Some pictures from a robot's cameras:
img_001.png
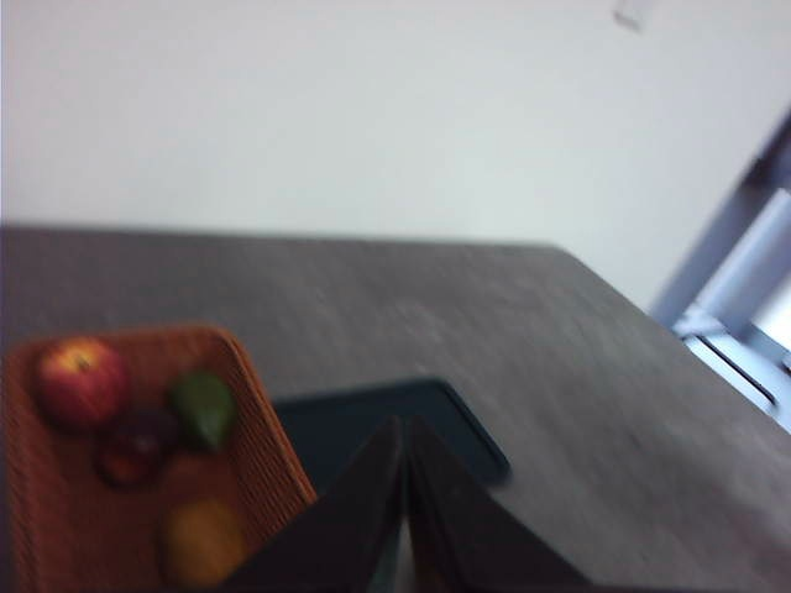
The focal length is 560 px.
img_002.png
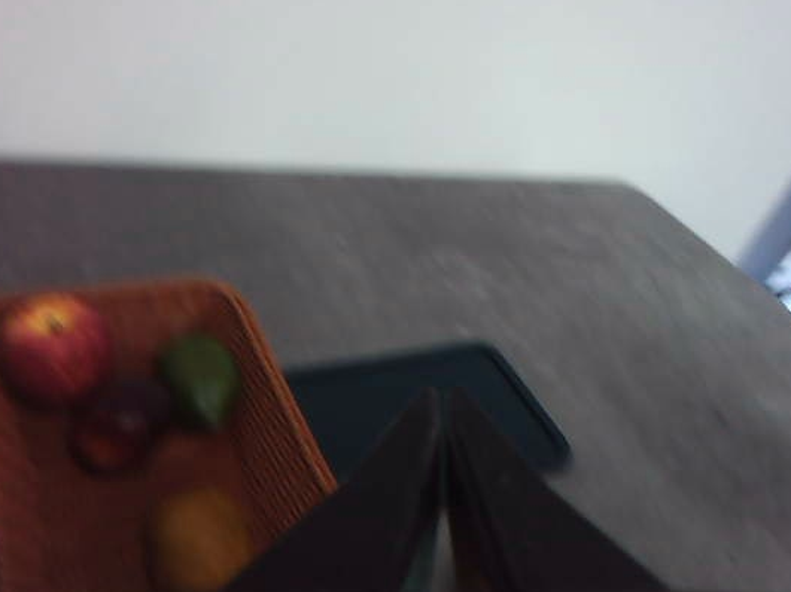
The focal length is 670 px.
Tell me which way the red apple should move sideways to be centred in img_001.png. right
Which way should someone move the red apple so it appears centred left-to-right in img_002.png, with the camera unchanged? right
